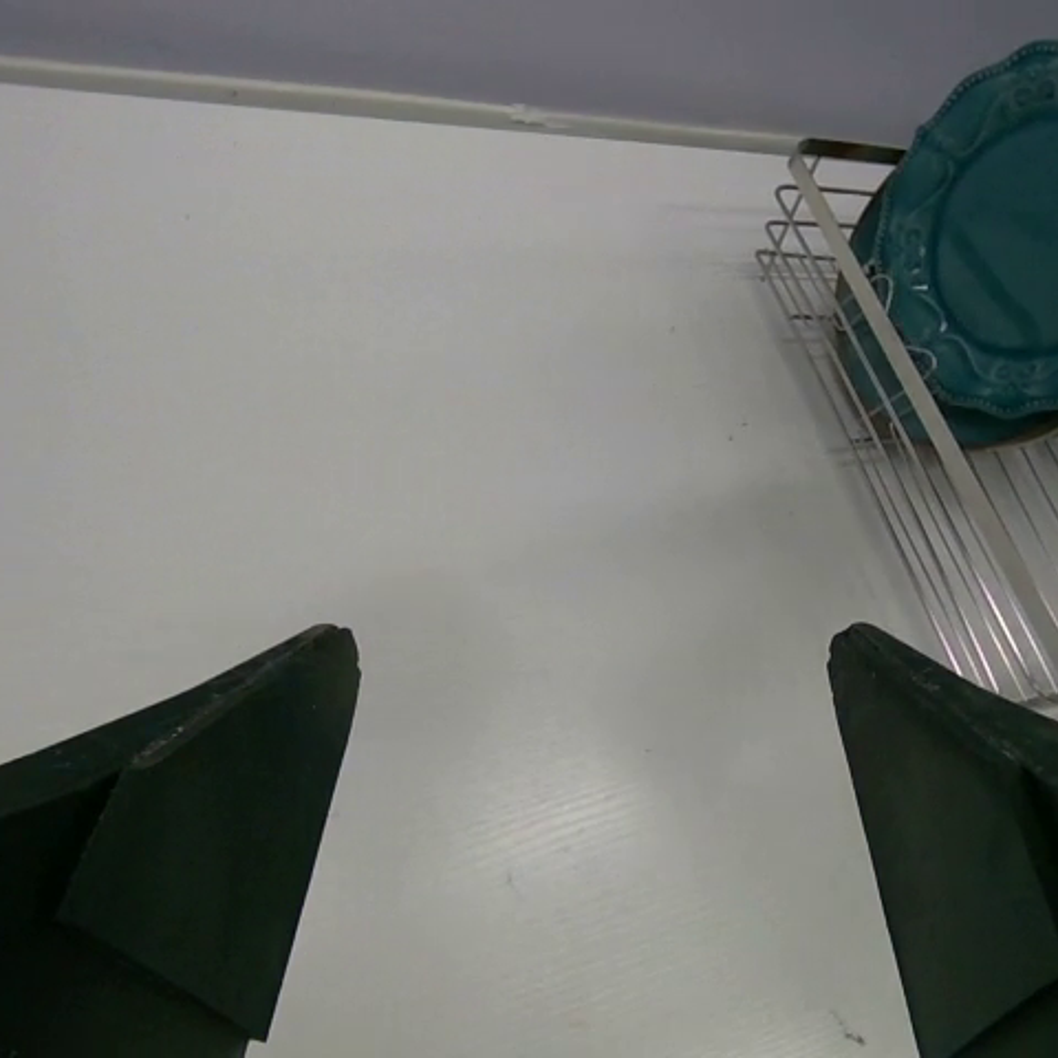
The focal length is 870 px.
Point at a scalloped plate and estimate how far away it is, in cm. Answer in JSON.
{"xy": [1041, 287], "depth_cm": 49.9}
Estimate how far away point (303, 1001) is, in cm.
33.4
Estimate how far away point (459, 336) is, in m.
0.525
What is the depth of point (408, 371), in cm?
49.8
